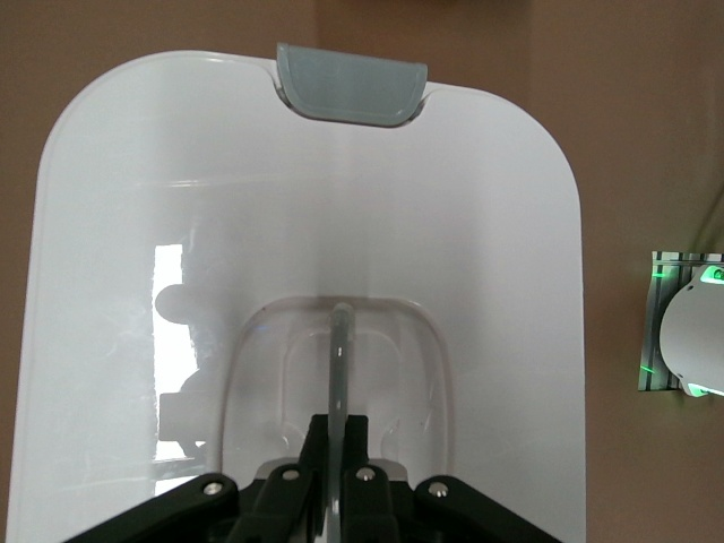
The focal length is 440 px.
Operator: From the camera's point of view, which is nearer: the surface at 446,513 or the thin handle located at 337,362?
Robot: The surface at 446,513.
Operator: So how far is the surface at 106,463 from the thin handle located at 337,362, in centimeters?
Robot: About 9.8 centimeters.
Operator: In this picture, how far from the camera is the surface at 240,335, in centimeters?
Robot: About 19.2 centimeters.
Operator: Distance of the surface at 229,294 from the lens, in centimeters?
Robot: About 19.1 centimeters.
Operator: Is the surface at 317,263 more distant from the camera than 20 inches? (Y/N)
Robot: N.
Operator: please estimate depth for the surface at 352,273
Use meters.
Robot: About 0.200 meters.
